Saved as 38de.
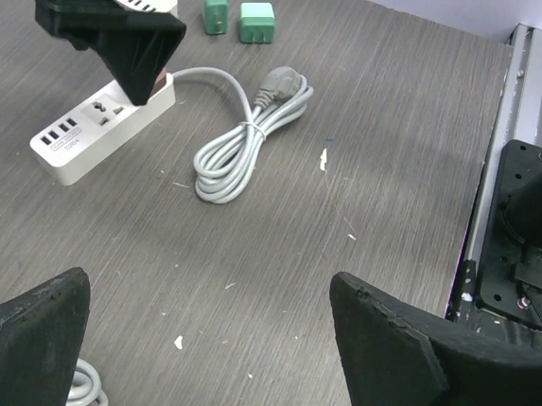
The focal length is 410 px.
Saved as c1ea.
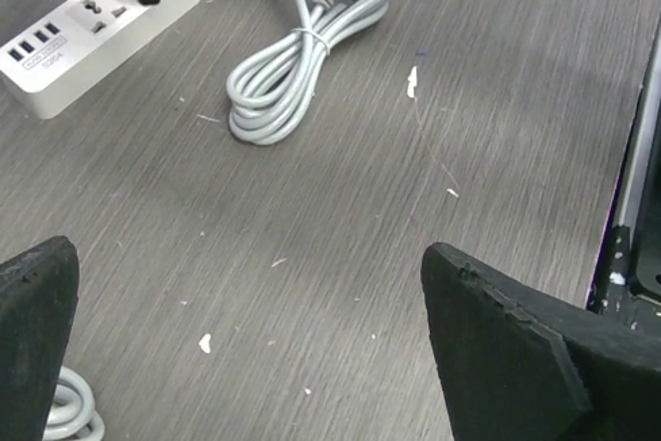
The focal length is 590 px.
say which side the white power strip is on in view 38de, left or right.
left

